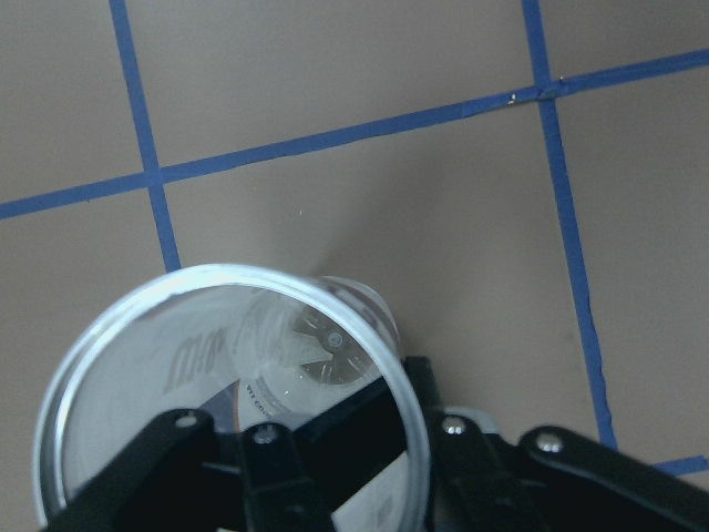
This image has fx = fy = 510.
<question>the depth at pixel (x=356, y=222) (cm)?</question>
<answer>Maybe 31.4 centimetres.</answer>
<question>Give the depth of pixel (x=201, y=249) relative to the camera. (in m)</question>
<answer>0.318 metres, roughly.</answer>
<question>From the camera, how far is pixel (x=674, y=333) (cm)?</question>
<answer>About 30.6 centimetres.</answer>
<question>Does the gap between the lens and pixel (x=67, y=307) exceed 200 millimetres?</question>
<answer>Yes.</answer>
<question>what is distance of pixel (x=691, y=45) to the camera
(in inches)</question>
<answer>12.3 inches or so.</answer>
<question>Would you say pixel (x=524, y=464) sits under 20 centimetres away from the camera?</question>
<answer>Yes.</answer>
